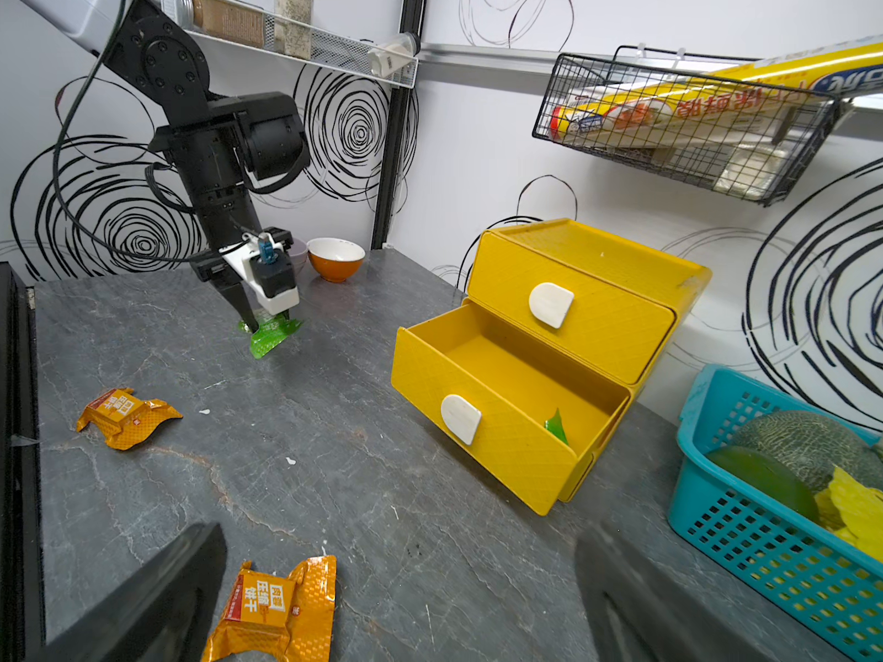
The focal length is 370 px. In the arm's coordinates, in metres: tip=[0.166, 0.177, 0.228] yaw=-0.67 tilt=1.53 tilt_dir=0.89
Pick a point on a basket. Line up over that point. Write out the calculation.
Basket: pixel (791, 545)
Where the gripper would land: below the image
Offset right in the image ~ 0.359 m
Offset up in the image ~ 0.135 m
Image right, in the arm's axes = (cos(yaw), sin(yaw)) = (cos(-0.67), sin(-0.67)) = (0.784, -0.621)
Image up, in the arm's axes = (-sin(yaw), cos(yaw)) = (0.621, 0.784)
Move = offset right * image right + offset up * image up = 0.359 * (0.784, -0.621) + 0.135 * (0.621, 0.784) = (0.365, -0.117) m
Goal = tip + move = (0.166, 0.177) + (0.365, -0.117) = (0.531, 0.060) m
Distance to move = sqrt(0.365**2 + (-0.117)**2) = 0.383 m
Already lined up (within 0.02 m)? 0.383 >= 0.02, so no
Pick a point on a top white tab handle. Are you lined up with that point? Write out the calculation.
Top white tab handle: pixel (548, 299)
Where the gripper would land: below the image
Offset right in the image ~ 0.145 m
Offset up in the image ~ 0.259 m
Image right, in the arm's axes = (cos(yaw), sin(yaw)) = (cos(-0.67), sin(-0.67)) = (0.784, -0.621)
Image up, in the arm's axes = (-sin(yaw), cos(yaw)) = (0.621, 0.784)
Move = offset right * image right + offset up * image up = 0.145 * (0.784, -0.621) + 0.259 * (0.621, 0.784) = (0.275, 0.113) m
Goal = tip + move = (0.166, 0.177) + (0.275, 0.113) = (0.441, 0.290) m
Distance to move = sqrt(0.275**2 + 0.113**2) = 0.297 m
Lined up (within 0.02 m)? 0.297 >= 0.02, so no
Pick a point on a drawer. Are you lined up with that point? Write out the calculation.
Drawer: pixel (606, 325)
Where the gripper would land: below the image
Offset right in the image ~ 0.188 m
Offset up in the image ~ 0.228 m
Image right, in the arm's axes = (cos(yaw), sin(yaw)) = (cos(-0.67), sin(-0.67)) = (0.784, -0.621)
Image up, in the arm's axes = (-sin(yaw), cos(yaw)) = (0.621, 0.784)
Move = offset right * image right + offset up * image up = 0.188 * (0.784, -0.621) + 0.228 * (0.621, 0.784) = (0.289, 0.062) m
Goal = tip + move = (0.166, 0.177) + (0.289, 0.062) = (0.455, 0.239) m
Distance to move = sqrt(0.289**2 + 0.062**2) = 0.296 m
Lined up (within 0.02 m)? 0.296 >= 0.02, so no
